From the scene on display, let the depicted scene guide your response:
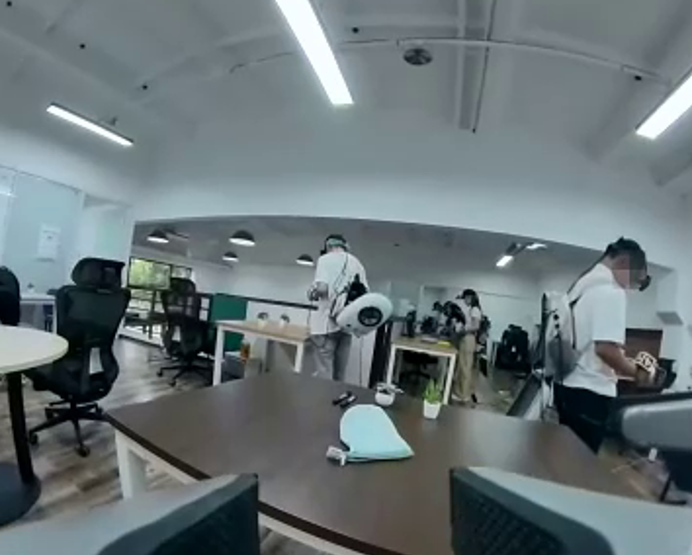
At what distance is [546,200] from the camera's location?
2.78 meters

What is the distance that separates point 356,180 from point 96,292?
2.80 meters

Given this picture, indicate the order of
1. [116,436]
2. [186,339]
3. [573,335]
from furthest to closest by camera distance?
[186,339]
[573,335]
[116,436]

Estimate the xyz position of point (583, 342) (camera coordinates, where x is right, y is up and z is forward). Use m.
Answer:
(1.251, -0.304, 1.271)

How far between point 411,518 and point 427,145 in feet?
11.64

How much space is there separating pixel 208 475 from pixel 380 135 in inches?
145.02

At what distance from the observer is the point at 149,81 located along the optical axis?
10.244ft

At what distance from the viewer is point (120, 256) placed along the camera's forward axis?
4.24 meters

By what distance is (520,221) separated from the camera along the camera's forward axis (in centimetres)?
283.5

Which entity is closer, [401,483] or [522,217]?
[401,483]

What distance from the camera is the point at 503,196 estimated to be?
115.22 inches

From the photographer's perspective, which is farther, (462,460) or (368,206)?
(368,206)

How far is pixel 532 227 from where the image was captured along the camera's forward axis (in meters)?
2.79

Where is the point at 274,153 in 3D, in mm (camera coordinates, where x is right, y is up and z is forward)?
(-934, 1655, 3805)

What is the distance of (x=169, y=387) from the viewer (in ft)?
8.55

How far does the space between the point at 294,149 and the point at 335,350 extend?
2682 millimetres

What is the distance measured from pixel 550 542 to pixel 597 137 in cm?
404.7

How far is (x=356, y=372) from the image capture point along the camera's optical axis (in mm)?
3073

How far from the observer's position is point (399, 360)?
12.730 feet

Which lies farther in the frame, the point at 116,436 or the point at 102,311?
the point at 102,311

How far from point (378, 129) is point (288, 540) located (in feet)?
12.66

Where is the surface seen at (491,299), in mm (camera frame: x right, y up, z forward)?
(2639, -356, 5025)

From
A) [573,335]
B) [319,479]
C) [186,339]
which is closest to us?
[319,479]
